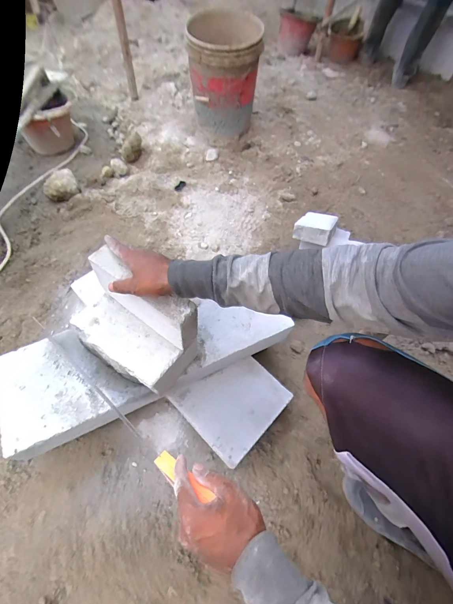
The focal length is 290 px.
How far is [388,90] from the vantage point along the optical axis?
5.488 feet

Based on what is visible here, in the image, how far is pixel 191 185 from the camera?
3.818 feet

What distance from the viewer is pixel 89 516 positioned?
0.57 meters

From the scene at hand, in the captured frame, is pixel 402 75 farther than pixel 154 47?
No

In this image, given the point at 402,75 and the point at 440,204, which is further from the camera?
the point at 402,75

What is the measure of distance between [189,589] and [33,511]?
1.110 feet

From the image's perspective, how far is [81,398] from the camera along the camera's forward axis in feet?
1.78

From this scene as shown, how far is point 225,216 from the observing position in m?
1.05

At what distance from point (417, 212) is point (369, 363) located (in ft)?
3.28

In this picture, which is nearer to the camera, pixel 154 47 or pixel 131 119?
pixel 131 119

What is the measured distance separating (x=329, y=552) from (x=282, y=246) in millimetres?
794

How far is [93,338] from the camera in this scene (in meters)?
0.50

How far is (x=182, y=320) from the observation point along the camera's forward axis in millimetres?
417

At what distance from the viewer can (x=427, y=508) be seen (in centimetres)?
33.1

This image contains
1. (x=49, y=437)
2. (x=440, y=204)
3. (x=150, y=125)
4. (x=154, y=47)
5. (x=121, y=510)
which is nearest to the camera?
(x=49, y=437)

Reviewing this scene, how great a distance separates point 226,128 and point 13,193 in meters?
0.98

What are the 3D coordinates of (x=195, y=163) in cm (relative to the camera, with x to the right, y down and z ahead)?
(-13.9, -61.6, 127.2)

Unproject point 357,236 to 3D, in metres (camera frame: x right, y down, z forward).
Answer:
(0.471, -0.235, 1.029)

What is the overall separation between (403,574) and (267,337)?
50.3 centimetres

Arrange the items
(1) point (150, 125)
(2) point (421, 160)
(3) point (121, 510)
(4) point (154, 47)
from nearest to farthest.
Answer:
1. (3) point (121, 510)
2. (2) point (421, 160)
3. (1) point (150, 125)
4. (4) point (154, 47)

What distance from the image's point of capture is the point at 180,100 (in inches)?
62.83

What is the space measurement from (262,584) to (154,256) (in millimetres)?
393

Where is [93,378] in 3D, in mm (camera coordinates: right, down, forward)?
(-261, 150, 560)
